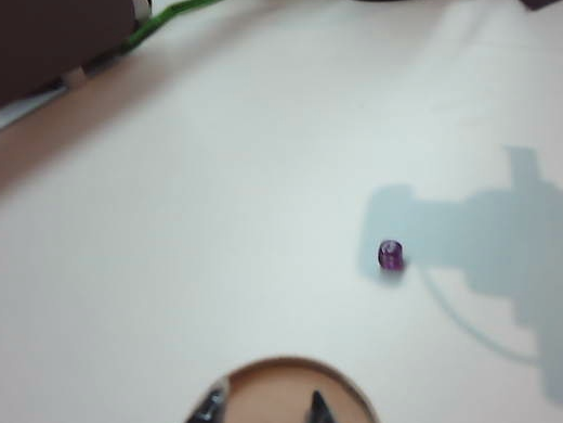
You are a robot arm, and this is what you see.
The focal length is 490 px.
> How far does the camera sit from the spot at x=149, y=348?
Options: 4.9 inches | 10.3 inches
10.3 inches
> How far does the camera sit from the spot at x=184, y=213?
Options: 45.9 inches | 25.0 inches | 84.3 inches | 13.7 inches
13.7 inches
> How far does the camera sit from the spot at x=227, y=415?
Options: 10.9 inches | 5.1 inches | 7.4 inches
5.1 inches
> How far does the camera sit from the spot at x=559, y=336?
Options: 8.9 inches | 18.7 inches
8.9 inches
